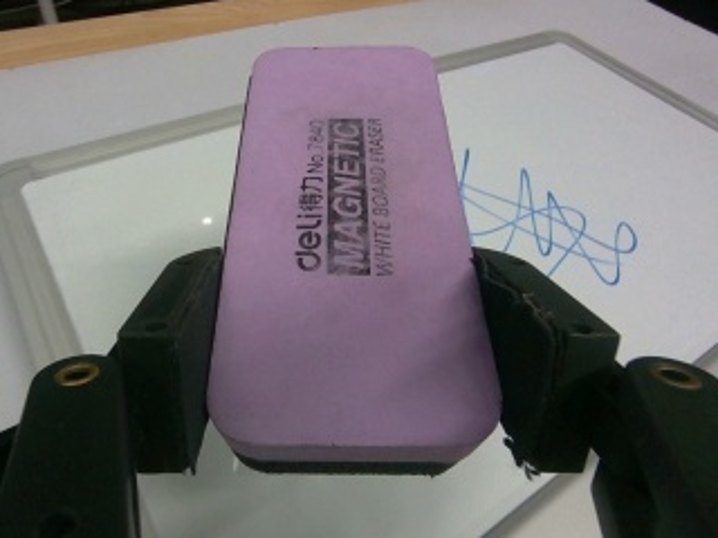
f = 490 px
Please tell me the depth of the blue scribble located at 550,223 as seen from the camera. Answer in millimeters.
259
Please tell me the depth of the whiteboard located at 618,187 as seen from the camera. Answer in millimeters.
285
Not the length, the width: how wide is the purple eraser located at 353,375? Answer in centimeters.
4.5
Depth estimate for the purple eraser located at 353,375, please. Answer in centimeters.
7.9
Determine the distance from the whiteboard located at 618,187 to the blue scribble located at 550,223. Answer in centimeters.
6.5
